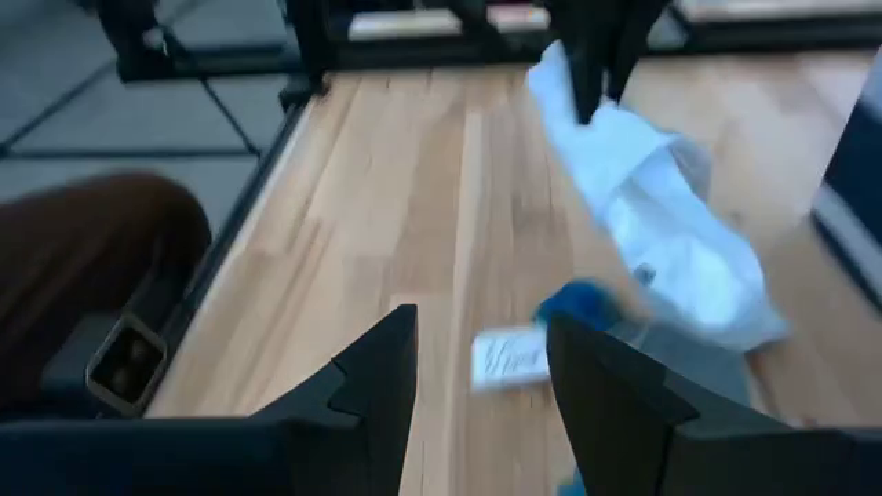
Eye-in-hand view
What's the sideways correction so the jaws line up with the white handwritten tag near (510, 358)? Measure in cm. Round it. right: 3
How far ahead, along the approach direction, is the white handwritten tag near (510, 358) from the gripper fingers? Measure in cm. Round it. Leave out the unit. 13
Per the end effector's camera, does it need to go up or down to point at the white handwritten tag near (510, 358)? down
